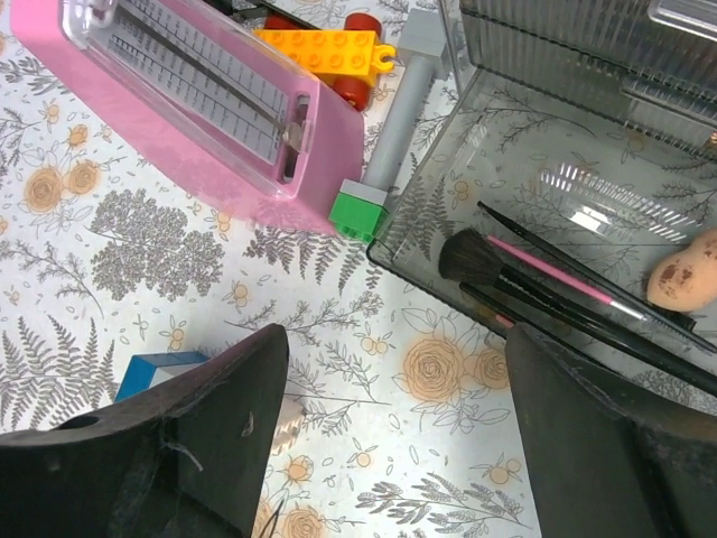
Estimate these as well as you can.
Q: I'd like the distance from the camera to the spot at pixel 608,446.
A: Its depth is about 7.4 centimeters.
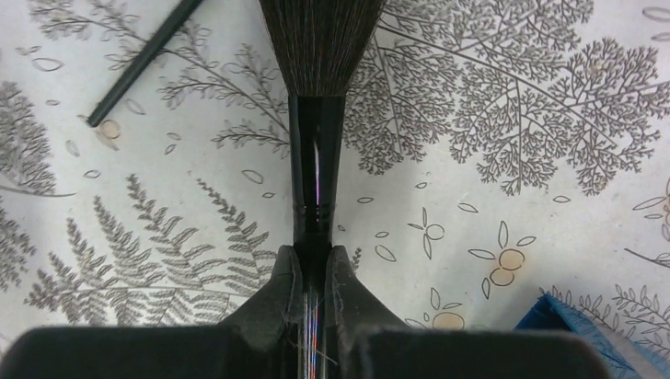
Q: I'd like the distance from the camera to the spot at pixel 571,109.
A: Its depth is about 13.8 centimeters.
